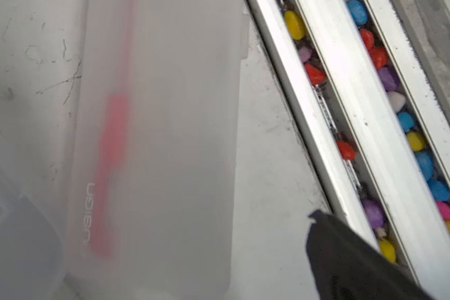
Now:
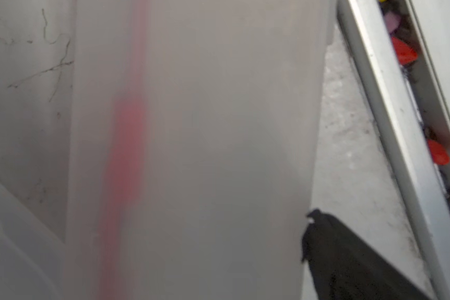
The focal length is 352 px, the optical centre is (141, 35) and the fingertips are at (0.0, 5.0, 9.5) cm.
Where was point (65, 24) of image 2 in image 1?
[77, 49]
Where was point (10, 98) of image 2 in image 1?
[37, 101]
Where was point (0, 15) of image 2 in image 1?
[34, 43]
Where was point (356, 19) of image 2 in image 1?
[277, 49]
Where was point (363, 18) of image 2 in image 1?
[281, 48]
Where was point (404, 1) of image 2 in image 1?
[311, 39]
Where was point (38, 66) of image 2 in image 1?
[58, 78]
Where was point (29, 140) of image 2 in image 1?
[48, 132]
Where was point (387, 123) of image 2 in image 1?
[304, 124]
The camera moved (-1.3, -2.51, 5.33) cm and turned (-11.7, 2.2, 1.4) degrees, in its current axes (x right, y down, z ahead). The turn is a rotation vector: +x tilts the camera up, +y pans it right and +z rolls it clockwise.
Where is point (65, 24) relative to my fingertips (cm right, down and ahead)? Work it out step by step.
In image 1: (77, 49)
Lens distortion: small
Without the rotation = (77, 49) rotated by (11.7, -2.2, -1.4) degrees = (61, -22)
Disparity in y = -22 − 24 = -46 px
Pixels from centre = -22 − 35 = -57 px
Depth = (focal length × move down − pixels from centre × move ahead) ÷ disparity = (352 × (-2.51) − (-57) × 5.33) ÷ (-46) = (-883.52 − (-303.81)) ÷ (-46) = -579.71 ÷ (-46) = 12.6 cm
Right of the camera = (x − centre x) × depth ÷ focal length = (65 − 141) × 12.6 ÷ 352 = -2.7 cm
Down from the camera = (y − centre y) × depth ÷ focal length = (24 − 35) × 12.6 ÷ 352 = -0.4 cm
Offset = (right, down, depth) − fingertips = (-2.7, -0.4, 12.6) − (0.0, 5.0, 9.5) = (-2.7, -5.4, 3.1) cm
Between the fingers? no
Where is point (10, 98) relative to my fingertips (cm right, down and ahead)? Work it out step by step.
In image 1: (37, 101)
Lens distortion: small
Without the rotation = (37, 101) rotated by (11.7, -2.2, -1.4) degrees = (25, 31)
Disparity in y = 31 − 98 = -67 px
Pixels from centre = 31 − 35 = -4 px
Depth = (focal length × move down − pixels from centre × move ahead) ÷ disparity = (352 × (-2.51) − (-4) × 5.33) ÷ (-67) = (-883.52 − (-21.32)) ÷ (-67) = -862.2 ÷ (-67) = 12.9 cm
Right of the camera = (x − centre x) × depth ÷ focal length = (10 − 141) × 12.9 ÷ 352 = -4.8 cm
Down from the camera = (y − centre y) × depth ÷ focal length = (98 − 35) × 12.9 ÷ 352 = 2.3 cm
Offset = (right, down, depth) − fingertips = (-4.8, 2.3, 12.9) − (0.0, 5.0, 9.5) = (-4.8, -2.7, 3.4) cm
Between the fingers? no
